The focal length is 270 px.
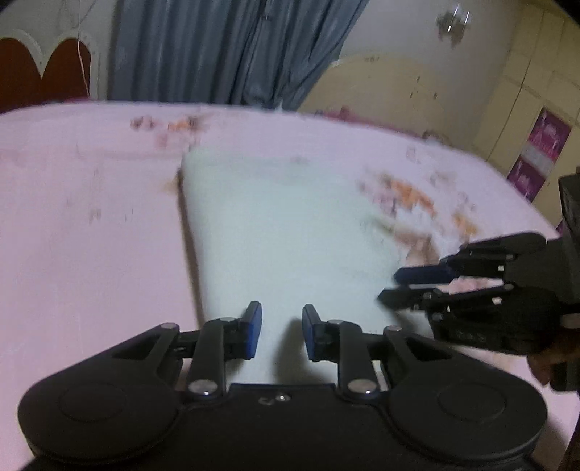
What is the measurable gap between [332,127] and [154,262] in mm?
500

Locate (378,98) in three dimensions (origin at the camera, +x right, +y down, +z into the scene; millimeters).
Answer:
(664, -1048, 1624)

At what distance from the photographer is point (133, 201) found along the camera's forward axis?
0.730 ft

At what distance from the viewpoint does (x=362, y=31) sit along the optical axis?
4.121 feet

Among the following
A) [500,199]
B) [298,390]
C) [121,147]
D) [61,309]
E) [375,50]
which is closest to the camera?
[298,390]

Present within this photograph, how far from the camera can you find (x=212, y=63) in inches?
46.50

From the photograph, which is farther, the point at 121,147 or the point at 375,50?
the point at 375,50

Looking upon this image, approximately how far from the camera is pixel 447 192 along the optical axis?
484 millimetres

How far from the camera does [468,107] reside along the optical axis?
6.058ft

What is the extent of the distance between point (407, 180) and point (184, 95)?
1330 millimetres

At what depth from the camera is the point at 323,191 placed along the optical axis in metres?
0.25

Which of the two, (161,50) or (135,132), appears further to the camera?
(161,50)

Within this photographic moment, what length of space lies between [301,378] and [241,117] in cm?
44.7

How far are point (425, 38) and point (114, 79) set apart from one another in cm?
207.9

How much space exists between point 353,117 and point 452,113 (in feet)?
3.58

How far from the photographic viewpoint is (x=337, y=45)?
1284mm

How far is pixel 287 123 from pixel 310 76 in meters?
1.20

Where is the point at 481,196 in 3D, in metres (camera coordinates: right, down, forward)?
(0.511, -0.129, 0.556)

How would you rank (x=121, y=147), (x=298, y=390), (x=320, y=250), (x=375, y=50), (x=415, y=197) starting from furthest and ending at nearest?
(x=375, y=50)
(x=415, y=197)
(x=121, y=147)
(x=320, y=250)
(x=298, y=390)

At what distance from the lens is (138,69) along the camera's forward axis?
3.402 feet

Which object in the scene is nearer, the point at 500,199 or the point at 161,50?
the point at 500,199

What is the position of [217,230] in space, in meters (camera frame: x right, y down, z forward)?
(-0.046, -0.011, 0.181)

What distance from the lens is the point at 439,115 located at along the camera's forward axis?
183.9 cm
